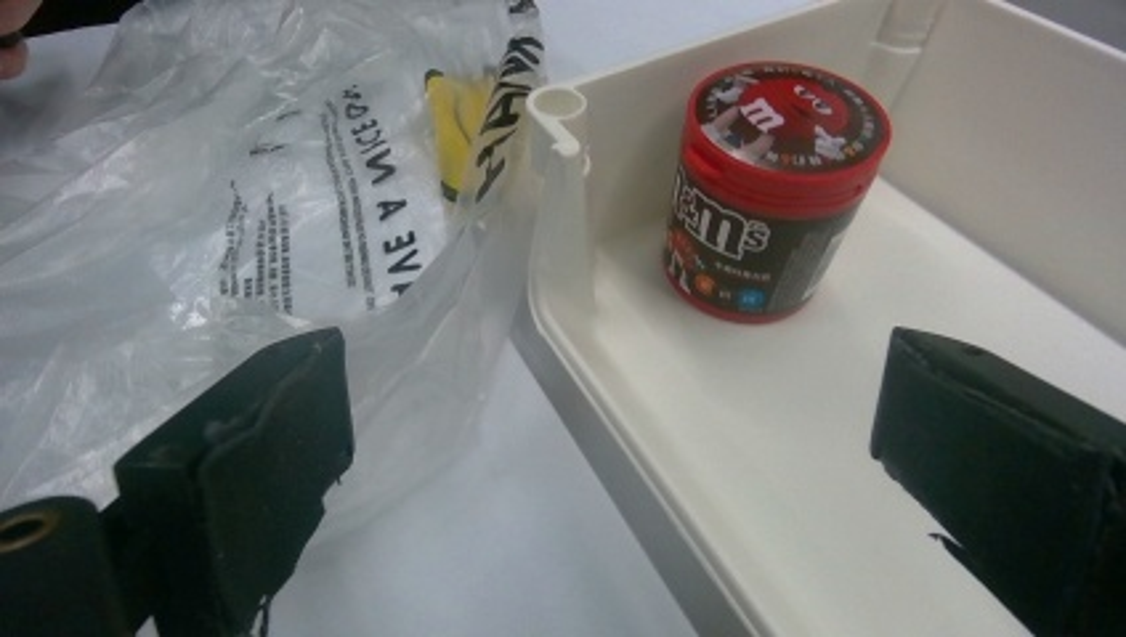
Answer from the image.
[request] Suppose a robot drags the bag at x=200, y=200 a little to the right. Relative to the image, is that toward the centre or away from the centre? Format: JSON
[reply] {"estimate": "toward the centre"}
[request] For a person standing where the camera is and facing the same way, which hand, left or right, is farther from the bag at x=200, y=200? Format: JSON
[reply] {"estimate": "right"}
